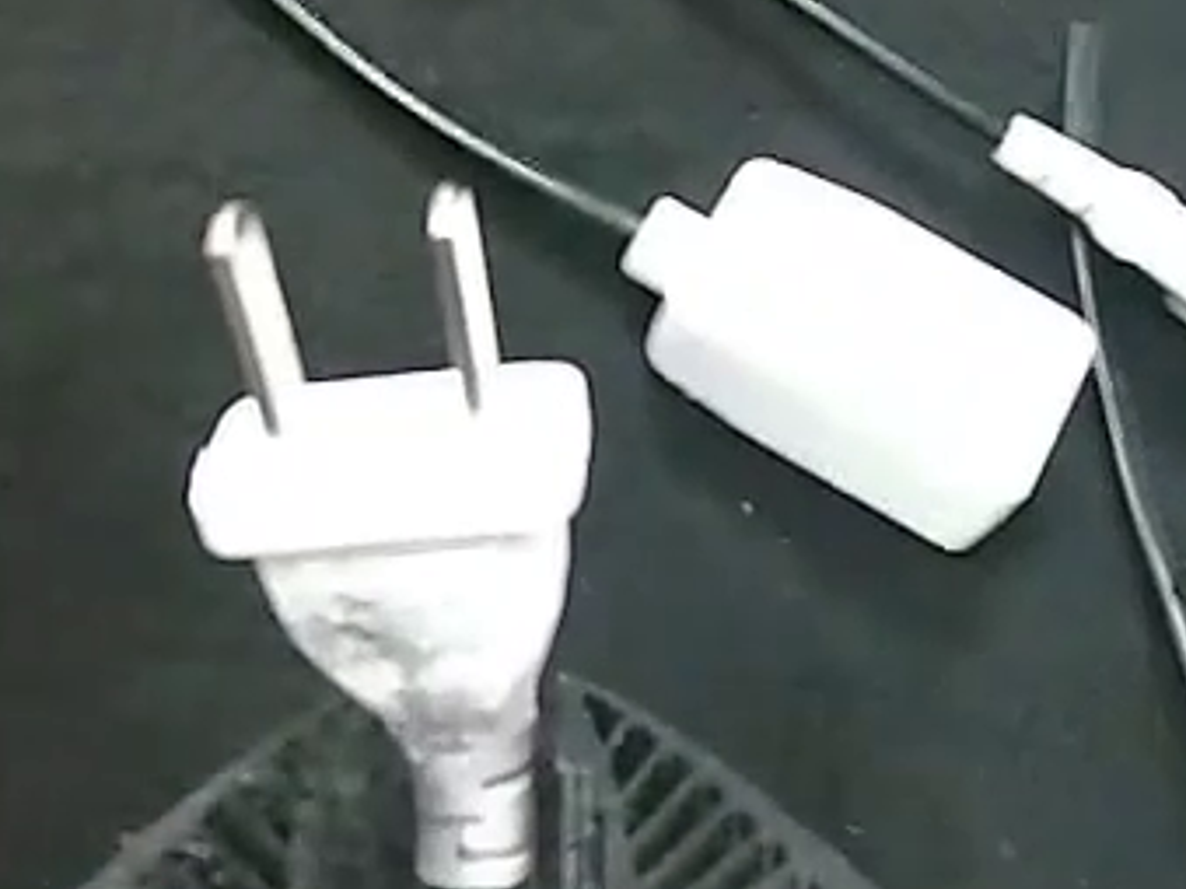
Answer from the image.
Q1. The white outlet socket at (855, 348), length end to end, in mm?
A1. 57 mm

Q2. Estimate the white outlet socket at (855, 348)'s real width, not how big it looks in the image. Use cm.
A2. 3.3 cm

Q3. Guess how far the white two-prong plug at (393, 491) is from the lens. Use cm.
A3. 10.1 cm

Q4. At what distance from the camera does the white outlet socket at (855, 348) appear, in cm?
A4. 19.0 cm

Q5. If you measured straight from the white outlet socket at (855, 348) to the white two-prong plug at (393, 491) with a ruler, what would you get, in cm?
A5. 10.1 cm

